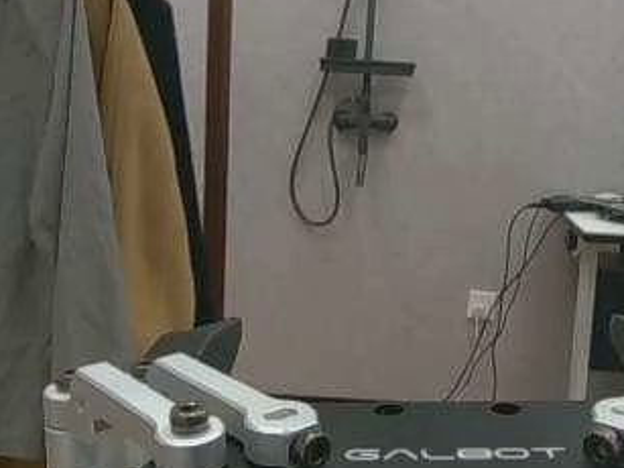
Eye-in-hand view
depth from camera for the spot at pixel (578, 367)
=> It's 226.3 centimeters away.
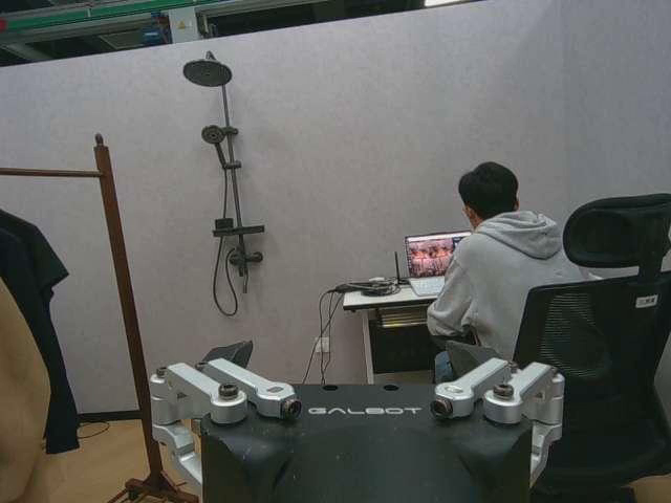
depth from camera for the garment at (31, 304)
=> It's 110.0 centimeters away.
